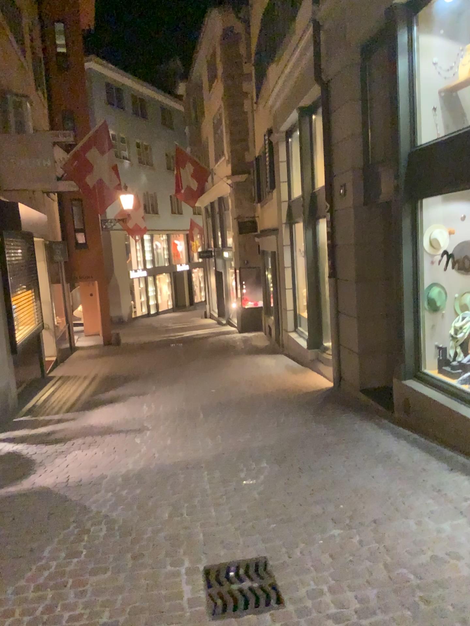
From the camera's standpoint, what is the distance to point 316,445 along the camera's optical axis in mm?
4863

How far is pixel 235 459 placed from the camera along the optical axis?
15.4 feet

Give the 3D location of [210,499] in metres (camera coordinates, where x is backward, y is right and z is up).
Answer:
(-3.89, -0.17, -1.44)

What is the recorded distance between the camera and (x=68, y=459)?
4945mm

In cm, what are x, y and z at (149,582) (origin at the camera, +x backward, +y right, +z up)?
(-283, -46, -150)

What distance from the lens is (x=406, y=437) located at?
4.88 metres

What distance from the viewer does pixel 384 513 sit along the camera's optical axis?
3424 millimetres

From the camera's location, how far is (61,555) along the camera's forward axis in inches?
125

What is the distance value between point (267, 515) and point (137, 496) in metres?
1.08

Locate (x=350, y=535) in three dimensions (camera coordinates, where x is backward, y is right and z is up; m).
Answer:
(-3.17, 0.71, -1.40)

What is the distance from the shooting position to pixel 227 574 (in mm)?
2877

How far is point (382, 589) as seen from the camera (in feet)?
8.55

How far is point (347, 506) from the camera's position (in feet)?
11.7

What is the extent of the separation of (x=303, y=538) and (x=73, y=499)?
187cm
